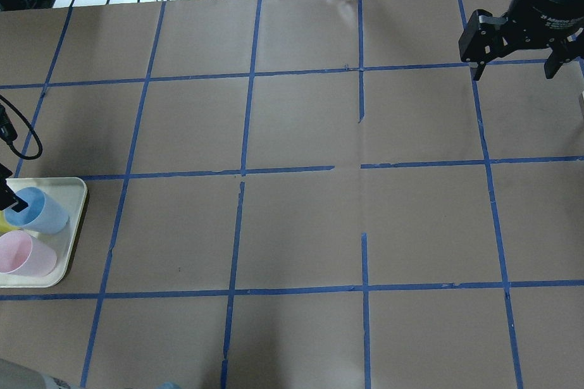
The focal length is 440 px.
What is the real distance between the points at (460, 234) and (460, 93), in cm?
31.2
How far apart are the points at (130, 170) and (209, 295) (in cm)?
32.0
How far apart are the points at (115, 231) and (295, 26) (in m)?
0.593
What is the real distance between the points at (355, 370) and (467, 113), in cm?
54.2
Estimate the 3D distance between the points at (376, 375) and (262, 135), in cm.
51.2
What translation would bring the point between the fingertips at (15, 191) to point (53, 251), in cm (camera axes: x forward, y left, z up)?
1.2, -6.1, -11.1
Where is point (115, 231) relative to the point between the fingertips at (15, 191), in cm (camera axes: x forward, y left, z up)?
5.7, -15.1, -8.1
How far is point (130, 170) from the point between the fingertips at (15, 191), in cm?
19.2
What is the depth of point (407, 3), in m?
1.049
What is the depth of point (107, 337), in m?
0.774
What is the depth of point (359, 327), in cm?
76.0
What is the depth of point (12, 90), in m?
1.018
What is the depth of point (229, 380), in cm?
73.5
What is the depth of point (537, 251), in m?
0.797
